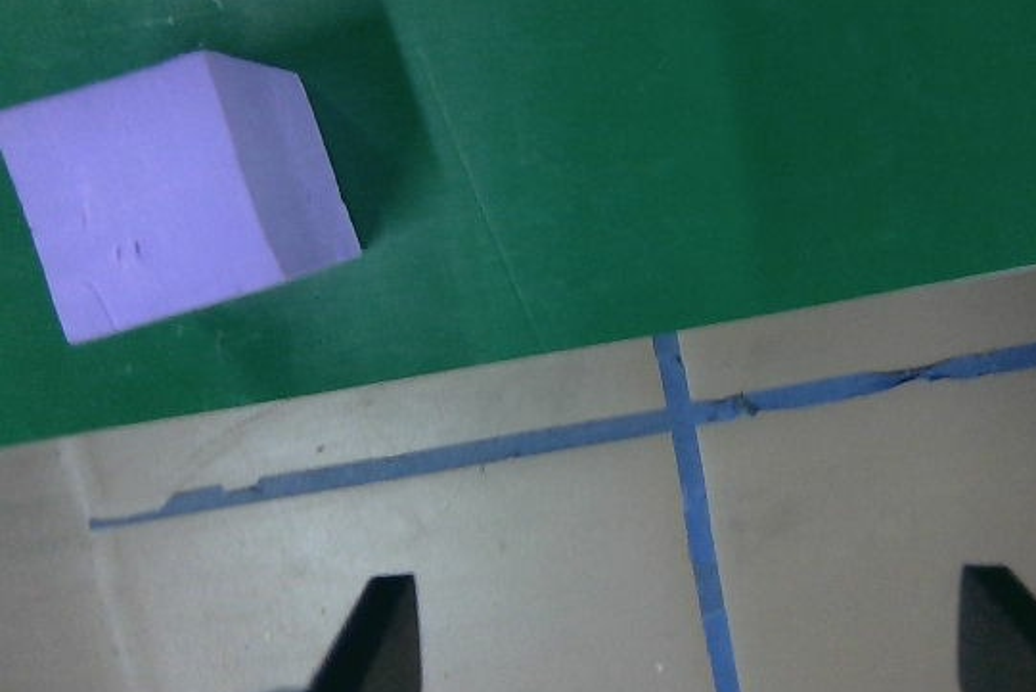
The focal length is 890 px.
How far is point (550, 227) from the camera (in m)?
0.275
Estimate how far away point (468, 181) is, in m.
0.275
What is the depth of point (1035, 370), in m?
0.357
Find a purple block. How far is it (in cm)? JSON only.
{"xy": [177, 183], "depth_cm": 21.7}
